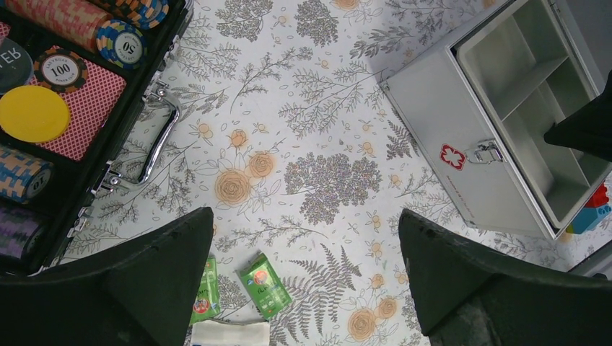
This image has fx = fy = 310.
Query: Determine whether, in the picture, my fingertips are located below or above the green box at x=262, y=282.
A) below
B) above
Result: B) above
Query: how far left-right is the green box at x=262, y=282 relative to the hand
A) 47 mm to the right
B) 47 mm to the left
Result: B) 47 mm to the left
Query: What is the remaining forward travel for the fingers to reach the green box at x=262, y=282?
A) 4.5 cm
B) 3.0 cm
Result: A) 4.5 cm
